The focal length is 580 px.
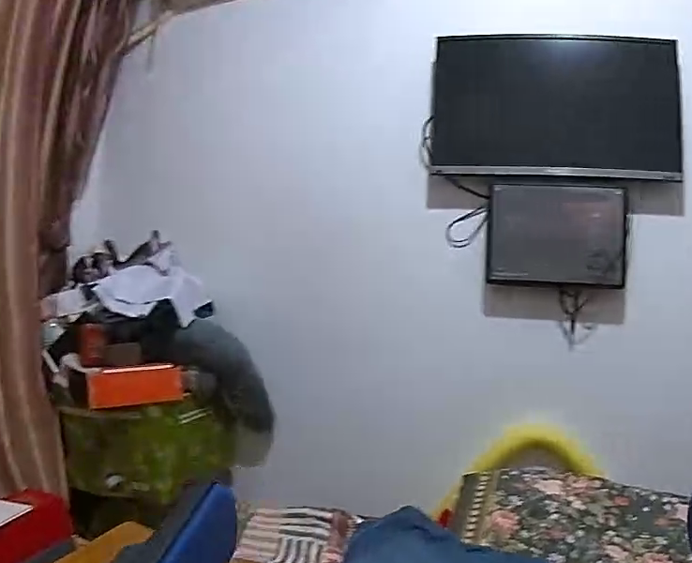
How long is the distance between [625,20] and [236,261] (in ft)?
4.72

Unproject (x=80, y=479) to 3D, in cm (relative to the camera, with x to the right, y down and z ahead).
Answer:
(-82.0, 55.7, 152.6)

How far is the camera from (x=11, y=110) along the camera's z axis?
156.6 cm

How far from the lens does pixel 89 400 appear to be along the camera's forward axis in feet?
4.54

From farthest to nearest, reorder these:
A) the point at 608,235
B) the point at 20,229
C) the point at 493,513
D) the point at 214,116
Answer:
the point at 214,116, the point at 20,229, the point at 608,235, the point at 493,513

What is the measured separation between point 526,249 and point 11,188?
1557mm

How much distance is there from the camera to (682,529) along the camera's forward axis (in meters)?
0.75

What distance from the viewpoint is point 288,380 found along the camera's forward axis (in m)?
1.81

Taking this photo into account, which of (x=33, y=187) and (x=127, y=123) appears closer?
(x=33, y=187)

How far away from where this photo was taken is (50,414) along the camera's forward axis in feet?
5.08

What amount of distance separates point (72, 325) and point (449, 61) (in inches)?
53.31

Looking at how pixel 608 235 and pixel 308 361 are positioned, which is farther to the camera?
pixel 308 361

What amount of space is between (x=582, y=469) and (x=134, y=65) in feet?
7.05

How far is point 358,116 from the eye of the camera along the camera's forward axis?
1.75 metres

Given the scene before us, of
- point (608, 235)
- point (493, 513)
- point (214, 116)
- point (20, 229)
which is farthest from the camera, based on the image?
point (214, 116)

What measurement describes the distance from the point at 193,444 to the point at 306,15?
4.630 feet

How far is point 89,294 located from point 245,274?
0.52 metres

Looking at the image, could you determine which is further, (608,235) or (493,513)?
(608,235)

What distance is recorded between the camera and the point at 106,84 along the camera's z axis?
6.497ft

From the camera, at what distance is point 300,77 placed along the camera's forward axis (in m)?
1.82

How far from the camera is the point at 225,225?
6.213 ft

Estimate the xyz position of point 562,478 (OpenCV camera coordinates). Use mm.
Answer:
(366, 340, 903)

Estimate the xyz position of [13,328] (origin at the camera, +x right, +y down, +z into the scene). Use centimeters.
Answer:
(-101.0, 11.7, 152.3)
